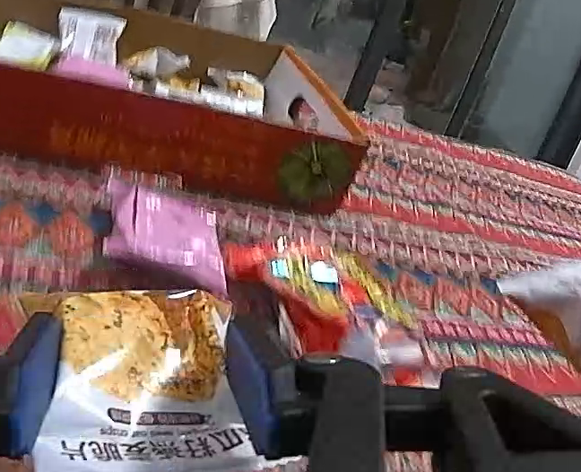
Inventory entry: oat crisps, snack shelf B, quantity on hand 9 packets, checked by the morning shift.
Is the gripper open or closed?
Open
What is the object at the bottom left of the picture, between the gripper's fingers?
It is a packet of oat crisps with a clear window and white label.
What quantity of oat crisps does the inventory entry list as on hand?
9 packets
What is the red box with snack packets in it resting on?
It is resting on a colourful patterned cloth.
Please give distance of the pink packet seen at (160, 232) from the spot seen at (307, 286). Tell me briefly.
About 9.2 cm apart.
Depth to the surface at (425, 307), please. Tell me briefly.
It's 47.5 cm away.
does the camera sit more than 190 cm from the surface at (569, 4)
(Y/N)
Y
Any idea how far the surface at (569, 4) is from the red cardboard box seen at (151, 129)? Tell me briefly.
The distance is about 253.4 cm.
